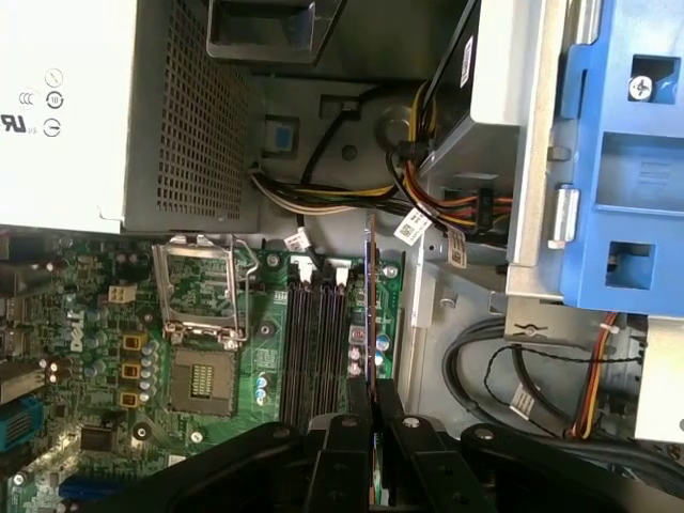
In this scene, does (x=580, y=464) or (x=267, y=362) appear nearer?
(x=580, y=464)

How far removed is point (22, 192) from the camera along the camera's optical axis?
0.12 m

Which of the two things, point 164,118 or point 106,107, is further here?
point 164,118

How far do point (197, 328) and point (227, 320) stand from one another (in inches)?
0.76

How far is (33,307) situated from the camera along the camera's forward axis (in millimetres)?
269

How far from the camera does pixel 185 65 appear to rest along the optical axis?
0.15 m

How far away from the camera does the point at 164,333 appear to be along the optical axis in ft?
0.86

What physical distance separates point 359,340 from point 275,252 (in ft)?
0.24

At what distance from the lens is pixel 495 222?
237 millimetres

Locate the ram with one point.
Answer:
[371,310]

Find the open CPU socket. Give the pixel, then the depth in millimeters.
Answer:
(204, 332), 258 millimeters

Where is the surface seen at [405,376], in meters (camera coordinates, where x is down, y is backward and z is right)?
(0.075, -0.273, 0.041)

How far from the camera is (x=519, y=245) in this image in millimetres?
105

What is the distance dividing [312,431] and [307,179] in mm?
176

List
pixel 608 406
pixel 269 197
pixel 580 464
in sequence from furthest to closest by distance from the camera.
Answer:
1. pixel 608 406
2. pixel 269 197
3. pixel 580 464

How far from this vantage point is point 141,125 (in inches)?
4.77

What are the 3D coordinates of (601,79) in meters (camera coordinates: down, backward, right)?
(-0.043, -0.098, 0.061)

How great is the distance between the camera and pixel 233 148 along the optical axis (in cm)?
20.8

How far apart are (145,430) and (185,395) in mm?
37
